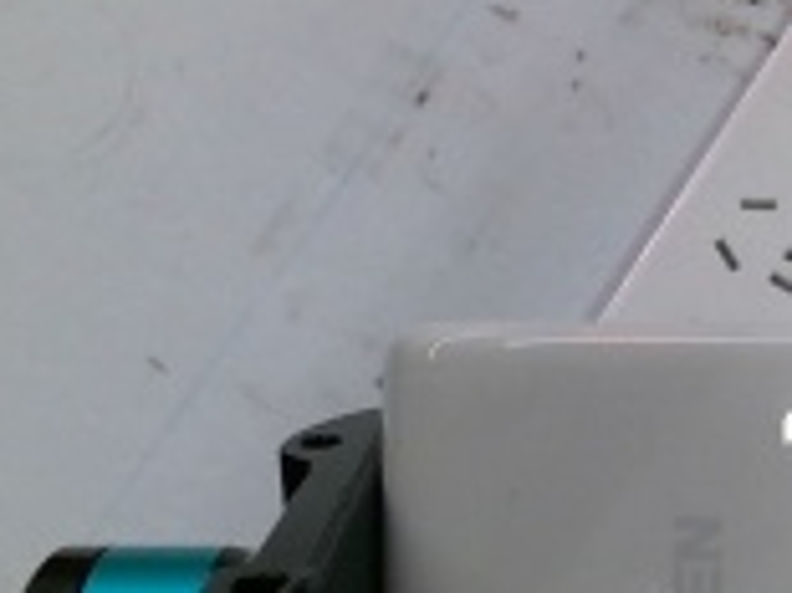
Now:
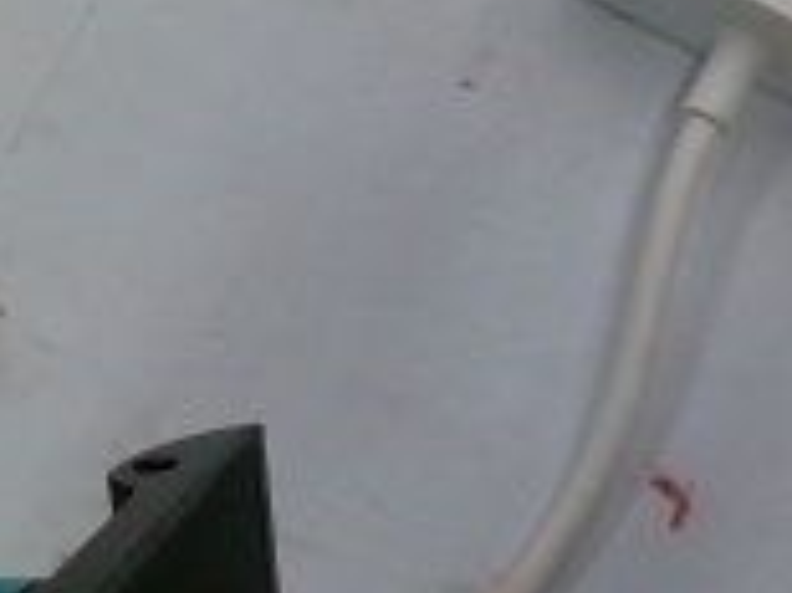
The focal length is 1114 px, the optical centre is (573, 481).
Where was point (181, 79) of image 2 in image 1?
[219, 521]
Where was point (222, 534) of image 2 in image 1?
on the gripper
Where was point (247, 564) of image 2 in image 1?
on the gripper
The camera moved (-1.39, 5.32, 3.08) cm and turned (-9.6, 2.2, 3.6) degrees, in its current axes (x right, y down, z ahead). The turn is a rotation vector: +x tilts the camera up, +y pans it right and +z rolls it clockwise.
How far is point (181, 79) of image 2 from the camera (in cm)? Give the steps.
Same point in image 1: (219, 521)
Lens distortion: small
Corrected for the turn = (219, 521) rotated by (9.6, -2.2, -3.6) degrees = (166, 357)
Parallax in y = 357 - 79 = 278 px
Pixels from centre = 357 - 481 = -124 px
Depth = (focal length * move down - pixels from centre * move ahead) / parallax = (1114 * 5.32 - (-124) * 3.08) / 278 = (5926.48 - (-381.92)) / 278 = 6308.4 / 278 = 22.7 cm
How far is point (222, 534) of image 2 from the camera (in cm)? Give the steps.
Same point in image 1: it moves with the camera, so can't triangulate
Depth: about 9.7 cm
